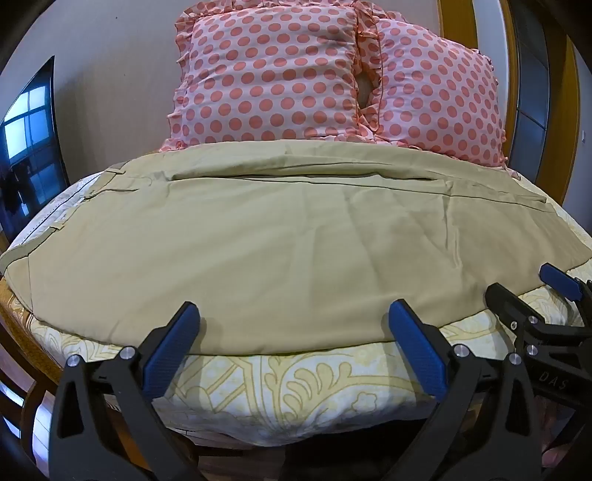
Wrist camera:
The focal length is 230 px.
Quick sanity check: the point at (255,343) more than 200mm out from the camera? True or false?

False.

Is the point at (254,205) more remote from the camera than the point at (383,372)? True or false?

True.

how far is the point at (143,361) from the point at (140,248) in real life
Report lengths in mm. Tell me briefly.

Looks like 130mm.

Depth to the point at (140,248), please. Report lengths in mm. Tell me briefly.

The point at (140,248) sits about 160mm away.

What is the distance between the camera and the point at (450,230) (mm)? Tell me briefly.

The depth is 179mm.

